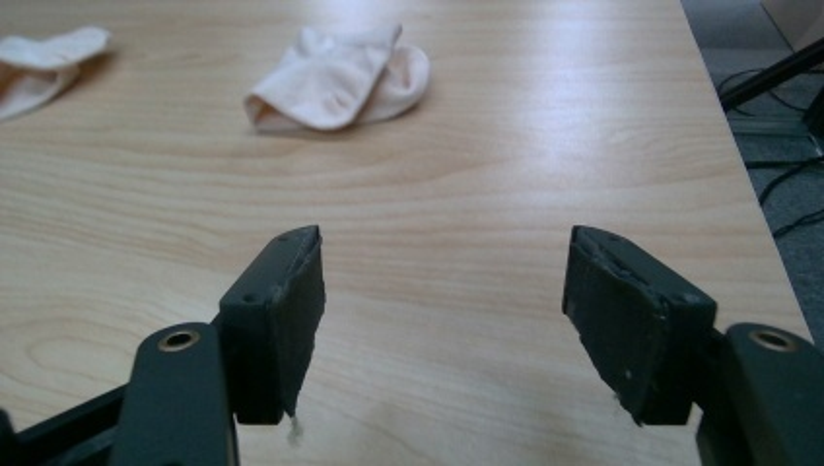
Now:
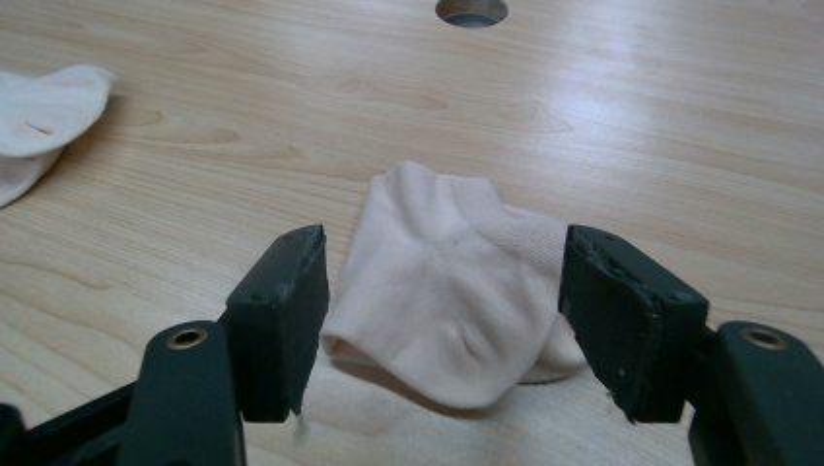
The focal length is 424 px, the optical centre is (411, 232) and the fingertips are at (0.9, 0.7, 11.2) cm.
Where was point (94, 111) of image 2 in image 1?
[98, 45]
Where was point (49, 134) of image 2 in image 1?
[67, 59]
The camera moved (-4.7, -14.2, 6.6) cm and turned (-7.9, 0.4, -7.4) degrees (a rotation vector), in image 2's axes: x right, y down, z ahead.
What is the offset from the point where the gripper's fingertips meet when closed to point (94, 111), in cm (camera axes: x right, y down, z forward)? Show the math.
Match in image 1: (98, 45)
Lens distortion: small
Corrected for the turn = (98, 45) rotated by (7.9, -0.4, 7.4) degrees = (100, -75)
Disparity in y = -75 - 111 = -186 px
Pixels from centre = -75 - 232 = -307 px
Depth = (focal length * move down - pixels from centre * move ahead) / disparity = (424 * (-14.2) - (-307) * 6.6) / (-186) = (-6020.8 - (-2026.2)) / (-186) = -3994.6 / (-186) = 21.5 cm
Right of the camera ~ -16.3 cm
Down from the camera ~ -6.2 cm
From the fingertips = (right, down, depth) - fingertips = (-16.3, -6.2, 21.5) - (0.9, 0.7, 11.2) = (-17.2, -6.9, 10.3) cm
Is that point where the fingertips would close? no
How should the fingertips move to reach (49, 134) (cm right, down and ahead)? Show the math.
Match in image 1: (67, 59)
Lens distortion: small
Corrected for the turn = (67, 59) rotated by (7.9, -0.4, 7.4) degrees = (66, -63)
Disparity in y = -63 - 134 = -197 px
Pixels from centre = -63 - 232 = -295 px
Depth = (focal length * move down - pixels from centre * move ahead) / disparity = (424 * (-14.2) - (-295) * 6.6) / (-197) = (-6020.8 - (-1947)) / (-197) = -4073.8 / (-197) = 20.7 cm
Right of the camera ~ -17.9 cm
Down from the camera ~ -4.8 cm
From the fingertips = (right, down, depth) - fingertips = (-17.9, -4.8, 20.7) - (0.9, 0.7, 11.2) = (-18.8, -5.5, 9.5) cm
Is that point where the fingertips would close? no
